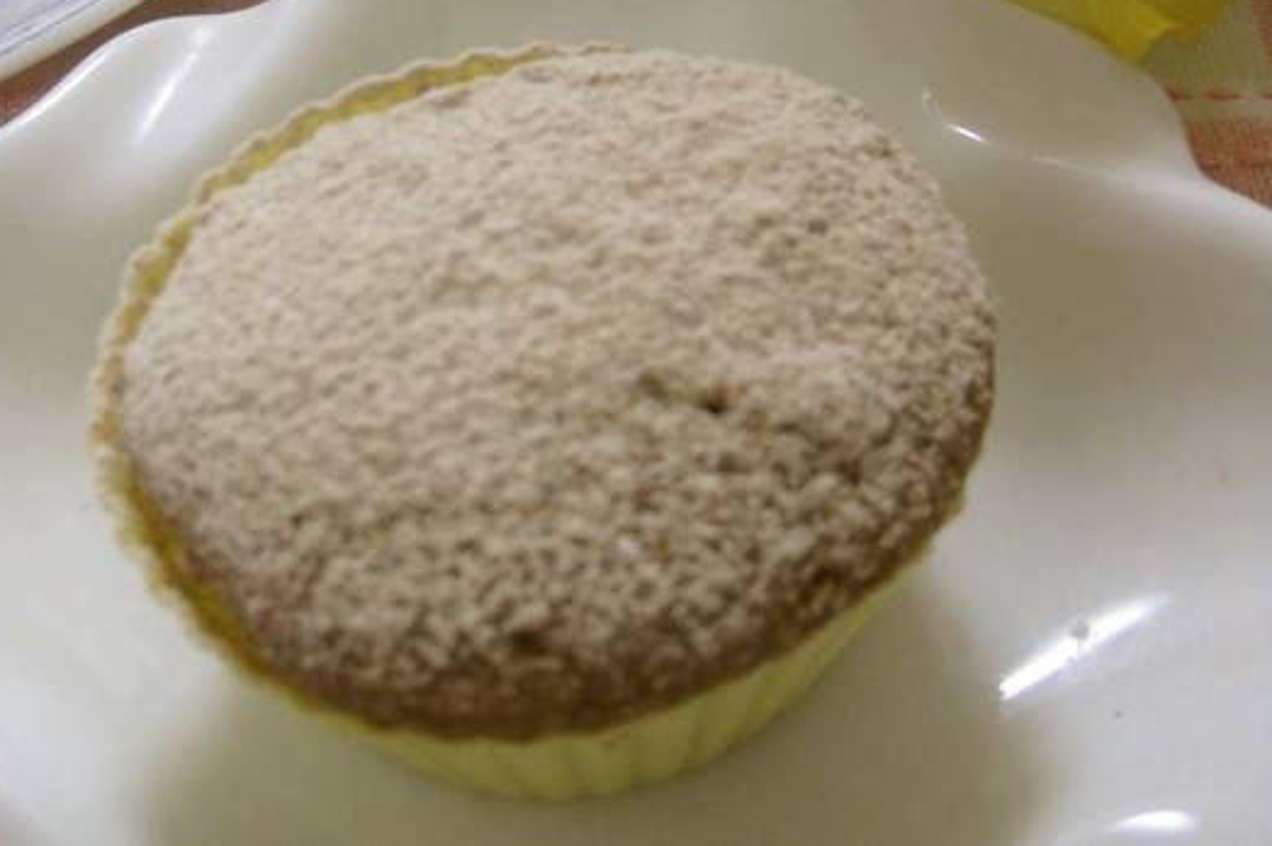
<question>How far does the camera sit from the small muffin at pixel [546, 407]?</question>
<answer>around 209mm</answer>
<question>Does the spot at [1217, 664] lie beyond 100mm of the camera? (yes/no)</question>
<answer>yes</answer>
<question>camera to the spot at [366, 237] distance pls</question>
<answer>around 221mm</answer>
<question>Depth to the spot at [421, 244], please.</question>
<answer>around 219mm</answer>
